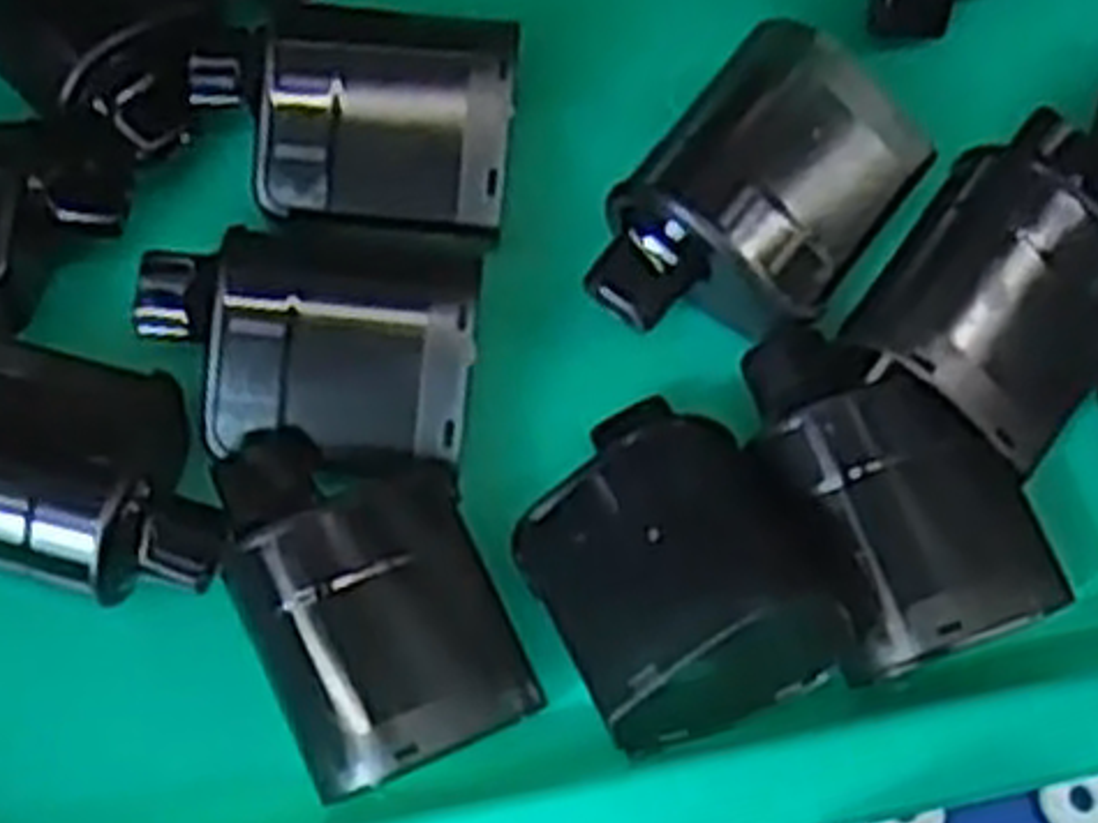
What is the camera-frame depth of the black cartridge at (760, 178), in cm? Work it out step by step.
Edges: (866, 69), (638, 330)
True span across the line of sight ≈ 5.7 cm
Apparent span = √((866 − 638)² + (330 − 69)²) = 347 px
Focal length ≈ 1690 px
Depth = focal length × true span ÷ apparent span = 1690 × 5.7 ÷ 347 = 27.8 cm
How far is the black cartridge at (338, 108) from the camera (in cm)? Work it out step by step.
Edges: (198, 93), (514, 93)
True span across the line of sight ≈ 5.4 cm
Apparent span = 514 − 198 = 316 px
Depth = focal length × true span ÷ apparent span = 1690 × 5.4 ÷ 316 = 28.9 cm
